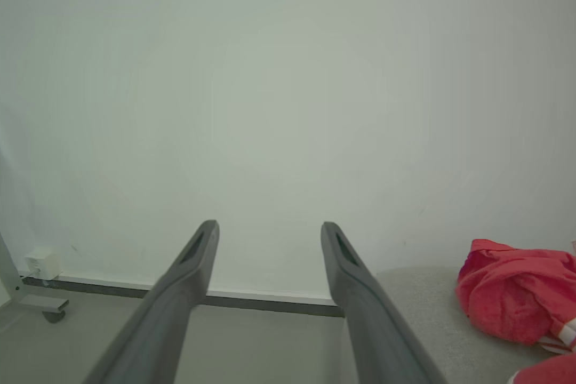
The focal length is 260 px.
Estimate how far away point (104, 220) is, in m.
0.80
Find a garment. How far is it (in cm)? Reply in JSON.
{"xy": [536, 295], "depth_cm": 23.2}
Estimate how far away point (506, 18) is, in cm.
45.5
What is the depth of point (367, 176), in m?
0.62
